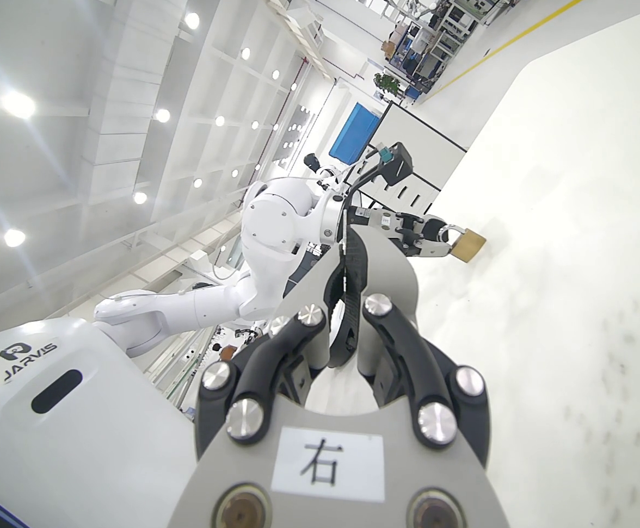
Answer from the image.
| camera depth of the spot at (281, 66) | 5.18 metres |
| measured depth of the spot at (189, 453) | 0.40 metres |
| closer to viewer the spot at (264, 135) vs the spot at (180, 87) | The spot at (180, 87) |
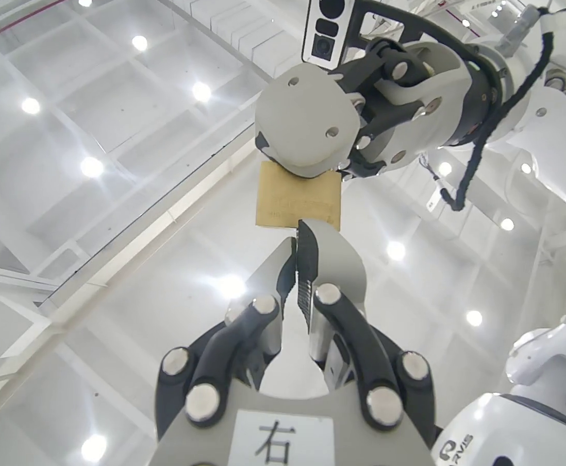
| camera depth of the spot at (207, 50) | 3.52 metres |
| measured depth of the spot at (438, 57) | 0.14 metres |
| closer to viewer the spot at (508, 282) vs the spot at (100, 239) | The spot at (100, 239) |
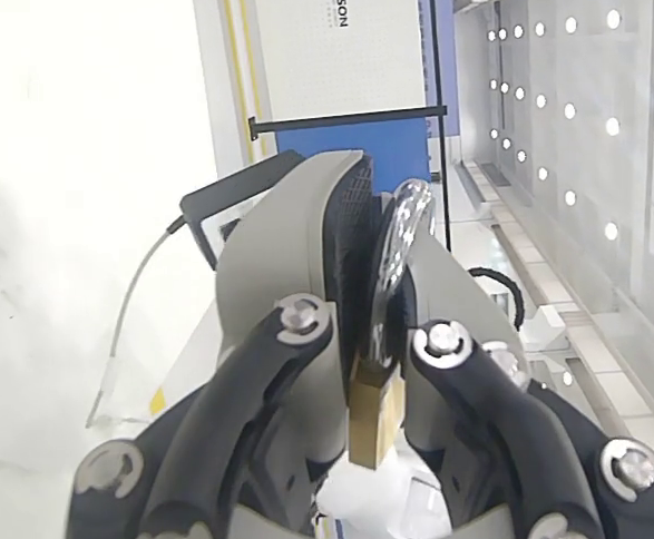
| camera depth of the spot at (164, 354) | 0.56 metres |
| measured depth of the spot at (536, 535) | 0.07 metres |
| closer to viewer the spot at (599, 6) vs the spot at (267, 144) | The spot at (267, 144) |
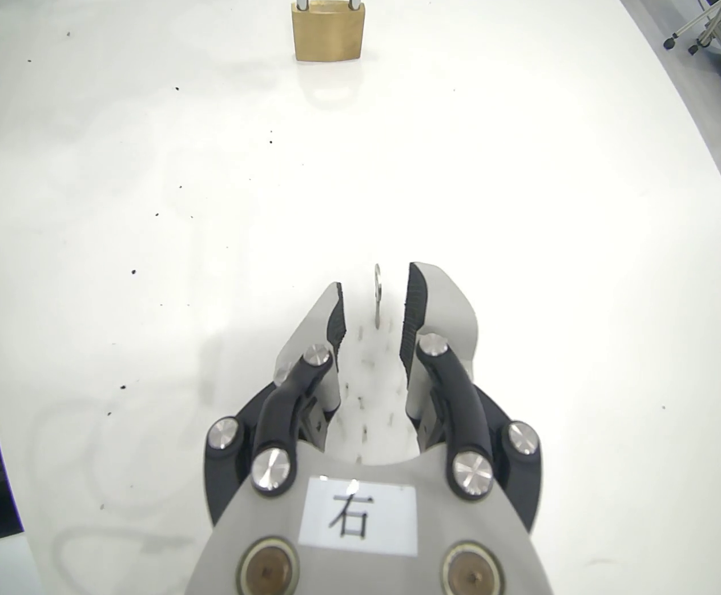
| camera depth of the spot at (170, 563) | 0.13 metres |
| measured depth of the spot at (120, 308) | 0.14 metres |
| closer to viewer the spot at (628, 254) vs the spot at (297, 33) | The spot at (297, 33) |
